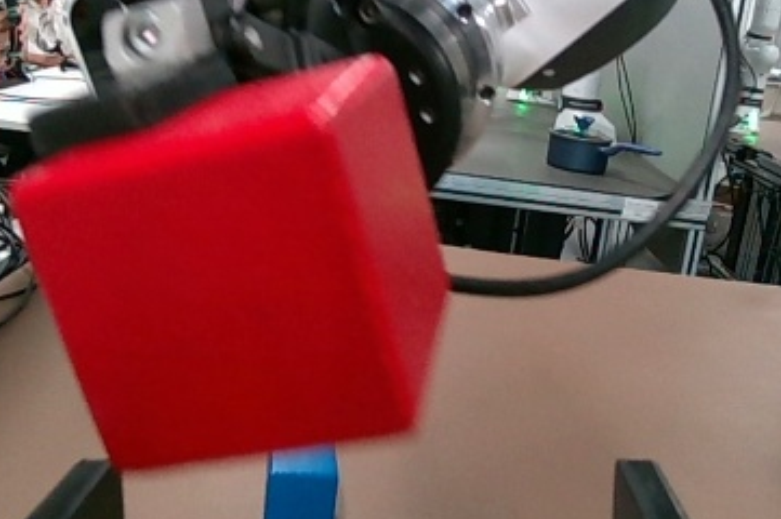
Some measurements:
In the left-right direction, the red block near (x=236, y=258) is displaced from the claw by 3.1 centimeters to the left.
Measured along the approach axis, the fingertips are short of the red block near (x=236, y=258) by 2.5 centimeters.
For the fingers to point right at the red block near (x=236, y=258), the wrist-cam view says move up.
